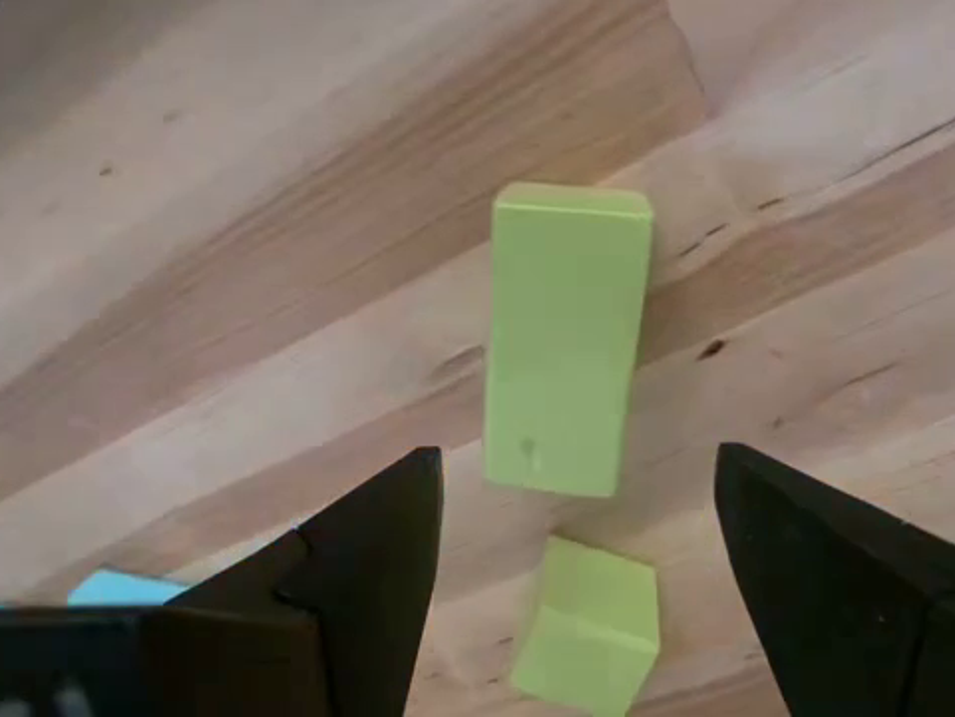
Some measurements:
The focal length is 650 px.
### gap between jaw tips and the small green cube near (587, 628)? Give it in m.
0.064

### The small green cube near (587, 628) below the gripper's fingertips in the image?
yes

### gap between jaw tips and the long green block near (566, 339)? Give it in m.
0.028

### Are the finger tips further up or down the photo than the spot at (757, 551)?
up

